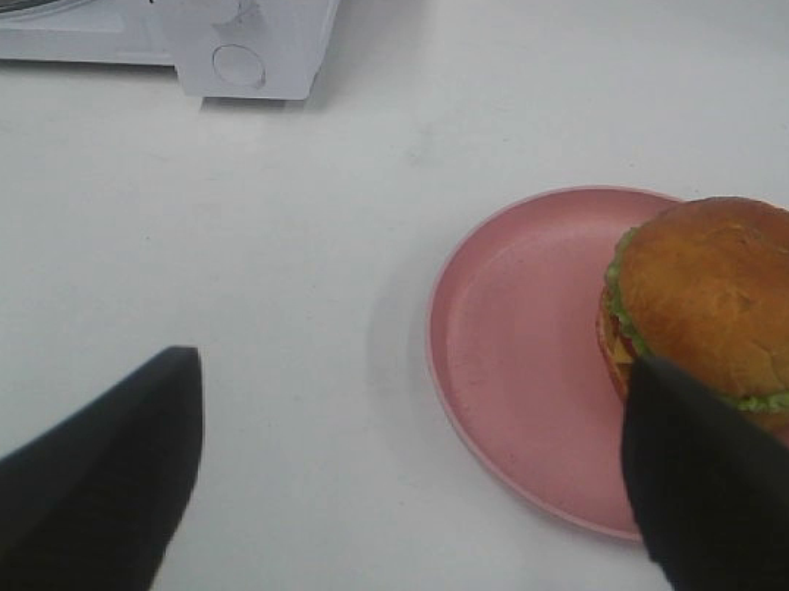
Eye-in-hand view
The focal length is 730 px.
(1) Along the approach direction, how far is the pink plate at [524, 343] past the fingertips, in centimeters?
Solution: Approx. 23 cm.
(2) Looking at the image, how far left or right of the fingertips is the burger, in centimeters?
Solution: 13 cm to the right.
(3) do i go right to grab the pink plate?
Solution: Yes.
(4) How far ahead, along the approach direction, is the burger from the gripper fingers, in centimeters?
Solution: Approx. 16 cm.
